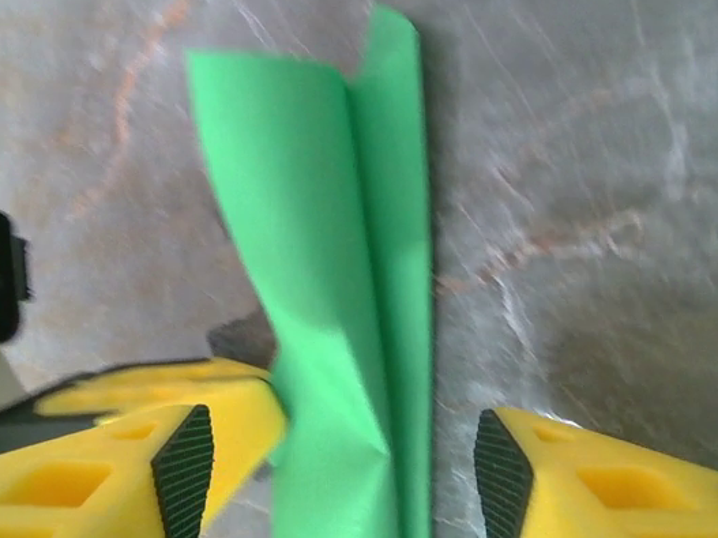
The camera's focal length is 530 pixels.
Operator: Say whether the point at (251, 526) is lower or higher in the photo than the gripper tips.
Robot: In the photo, the point at (251, 526) appears lower than the gripper tips.
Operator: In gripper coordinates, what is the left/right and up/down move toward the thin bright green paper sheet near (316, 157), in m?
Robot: Shift 0.005 metres to the left and 0.041 metres up.
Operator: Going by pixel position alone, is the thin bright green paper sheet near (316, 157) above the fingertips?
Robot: Yes.
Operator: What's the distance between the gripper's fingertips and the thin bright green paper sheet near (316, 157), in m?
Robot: Distance is 0.049 metres.
